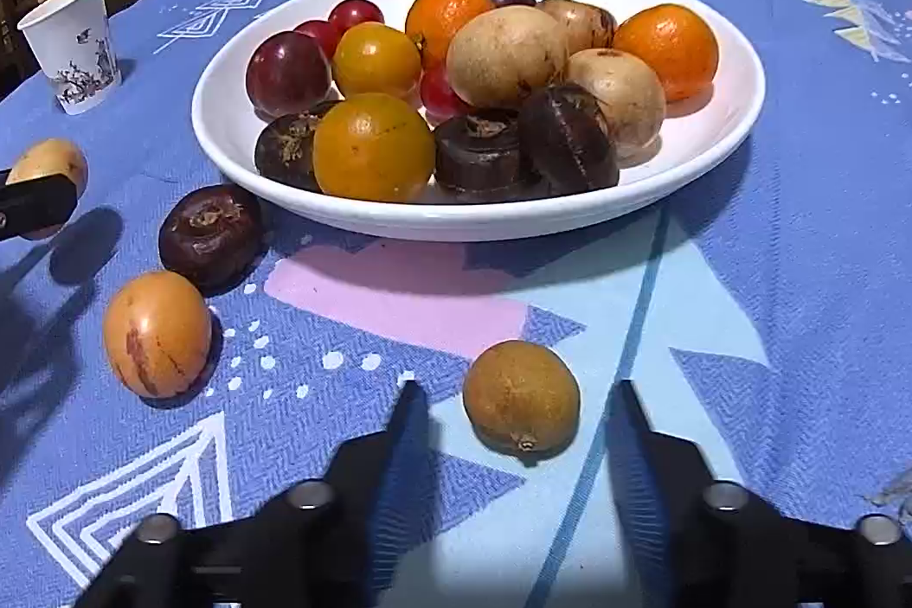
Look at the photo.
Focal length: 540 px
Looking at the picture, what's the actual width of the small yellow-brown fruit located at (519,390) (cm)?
Something like 2.8 centimeters.
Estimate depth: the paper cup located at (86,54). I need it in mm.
It's 250 millimeters away.
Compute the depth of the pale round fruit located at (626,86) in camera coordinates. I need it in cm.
Estimated at 17.7 centimeters.
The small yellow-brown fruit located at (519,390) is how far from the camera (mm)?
Looks like 120 millimeters.
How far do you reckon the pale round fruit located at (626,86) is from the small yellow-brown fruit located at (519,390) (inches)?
Approximately 4.5 inches.
